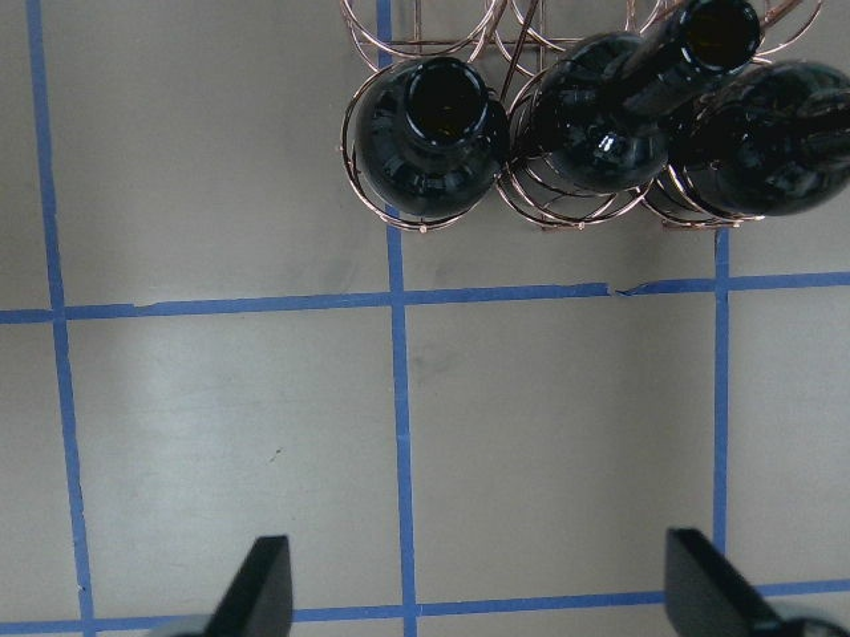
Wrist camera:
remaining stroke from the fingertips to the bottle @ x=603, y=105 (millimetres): 112
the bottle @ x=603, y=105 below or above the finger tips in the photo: above
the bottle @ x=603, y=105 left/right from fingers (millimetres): right 62
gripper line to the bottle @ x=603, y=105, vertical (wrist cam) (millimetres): up 139
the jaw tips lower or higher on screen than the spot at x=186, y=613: higher
